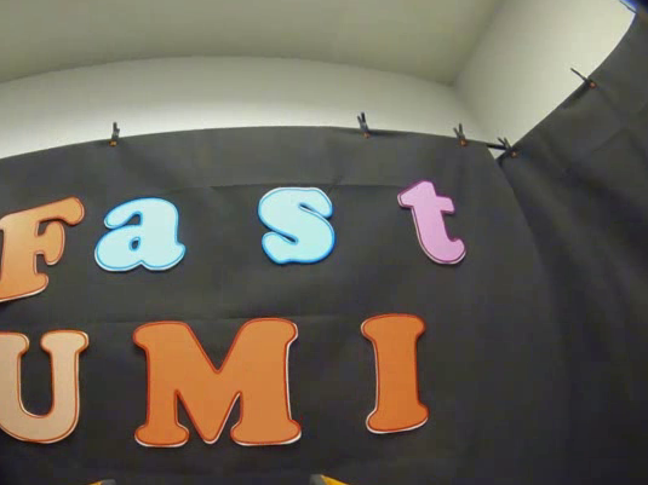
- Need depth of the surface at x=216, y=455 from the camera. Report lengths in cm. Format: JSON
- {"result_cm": 67.5}
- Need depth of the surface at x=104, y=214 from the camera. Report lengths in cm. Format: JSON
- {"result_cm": 92.0}
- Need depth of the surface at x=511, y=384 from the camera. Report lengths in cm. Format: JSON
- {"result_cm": 81.2}
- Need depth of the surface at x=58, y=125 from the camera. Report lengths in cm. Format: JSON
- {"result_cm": 164.6}
